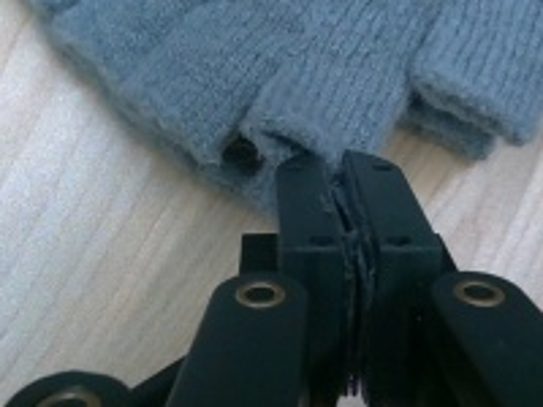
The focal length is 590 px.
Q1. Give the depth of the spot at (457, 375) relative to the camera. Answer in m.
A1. 0.07 m

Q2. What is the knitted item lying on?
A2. The knitted item is lying on a light surface with a wood grain.

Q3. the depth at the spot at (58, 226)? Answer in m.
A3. 0.13 m

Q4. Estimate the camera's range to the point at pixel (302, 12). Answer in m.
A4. 0.13 m

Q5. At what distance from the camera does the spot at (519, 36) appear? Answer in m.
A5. 0.12 m

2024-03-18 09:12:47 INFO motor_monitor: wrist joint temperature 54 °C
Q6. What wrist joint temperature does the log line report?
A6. 54 °C

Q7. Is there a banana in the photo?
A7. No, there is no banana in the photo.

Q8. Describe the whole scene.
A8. A black gripper with its two fingers close together reaches in from the bottom of the view. In front of it is a blue-grey ribbed knitted item, spread across a pale wood-grain surface.

